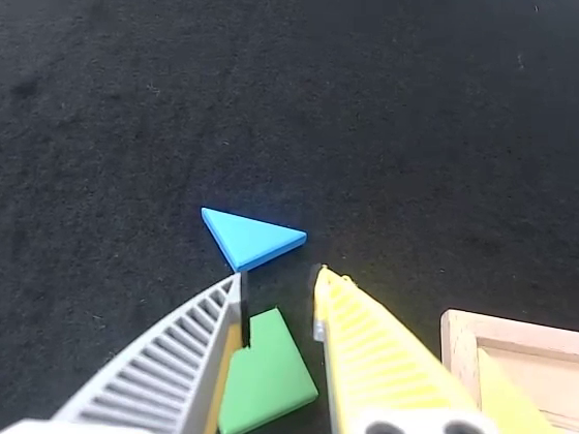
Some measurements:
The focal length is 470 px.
For this image, determine the depth of the point at <146, 391>. About 3.3 inches
Compute the norm of the vector from the point at <412, 155> to the point at <111, 276>. About 5.3 inches
Work out how far the point at <33, 224> is from the point at <96, 393>. About 4.5 inches
